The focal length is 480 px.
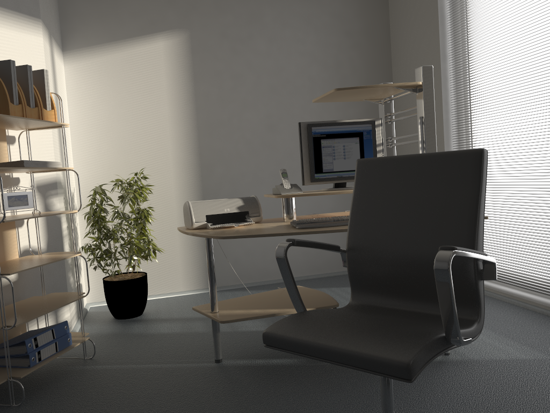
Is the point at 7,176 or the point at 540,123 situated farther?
the point at 540,123

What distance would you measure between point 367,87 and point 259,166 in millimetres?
1859

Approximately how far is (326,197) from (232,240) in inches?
38.9

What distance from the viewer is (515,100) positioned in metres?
3.25

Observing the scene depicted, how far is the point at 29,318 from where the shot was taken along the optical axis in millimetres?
2368

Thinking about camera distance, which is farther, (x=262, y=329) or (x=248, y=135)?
(x=248, y=135)

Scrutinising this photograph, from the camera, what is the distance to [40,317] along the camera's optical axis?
300 centimetres

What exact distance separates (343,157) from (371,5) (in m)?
2.45

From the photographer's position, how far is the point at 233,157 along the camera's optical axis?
170 inches

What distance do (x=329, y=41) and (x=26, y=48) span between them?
263 cm

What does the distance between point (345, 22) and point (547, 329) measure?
317cm

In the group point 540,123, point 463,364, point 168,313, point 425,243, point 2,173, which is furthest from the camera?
point 168,313

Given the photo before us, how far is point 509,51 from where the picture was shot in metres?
3.27

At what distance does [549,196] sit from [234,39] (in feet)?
9.32

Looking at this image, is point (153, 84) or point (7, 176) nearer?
point (7, 176)

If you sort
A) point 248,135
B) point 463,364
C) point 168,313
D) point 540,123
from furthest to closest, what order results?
point 248,135, point 168,313, point 540,123, point 463,364

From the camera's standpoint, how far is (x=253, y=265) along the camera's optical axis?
4422mm

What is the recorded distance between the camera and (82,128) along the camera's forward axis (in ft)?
13.1

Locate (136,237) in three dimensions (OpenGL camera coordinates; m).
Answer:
(-1.11, -0.25, -3.84)

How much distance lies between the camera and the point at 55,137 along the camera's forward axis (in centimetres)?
331

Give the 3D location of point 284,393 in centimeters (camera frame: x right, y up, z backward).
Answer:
(5, -86, -220)

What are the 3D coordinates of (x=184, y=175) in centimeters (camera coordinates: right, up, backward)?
(-80, 27, -422)

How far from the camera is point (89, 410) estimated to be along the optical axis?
217 cm
